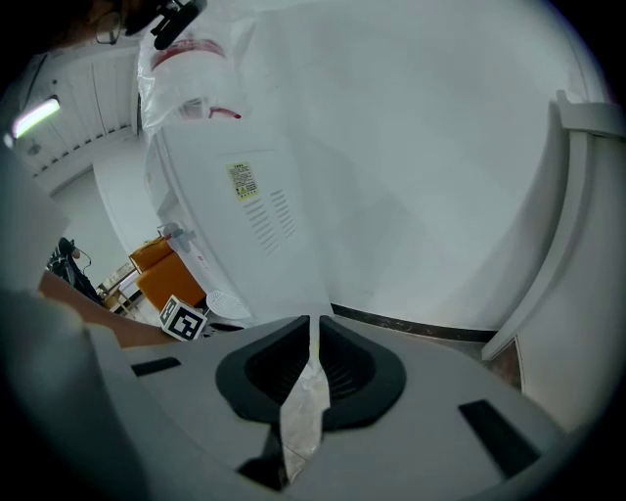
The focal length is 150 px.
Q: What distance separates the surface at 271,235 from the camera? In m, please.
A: The surface at 271,235 sits about 0.306 meters away.
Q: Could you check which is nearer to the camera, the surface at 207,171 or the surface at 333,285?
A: It looks like the surface at 207,171 is nearer.
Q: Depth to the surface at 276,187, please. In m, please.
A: It's about 0.314 meters away.
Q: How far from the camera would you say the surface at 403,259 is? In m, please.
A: The surface at 403,259 sits about 0.368 meters away.
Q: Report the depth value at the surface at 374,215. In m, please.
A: It's 0.348 meters away.
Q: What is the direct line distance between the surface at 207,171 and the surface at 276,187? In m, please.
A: Estimated: 0.155 meters.
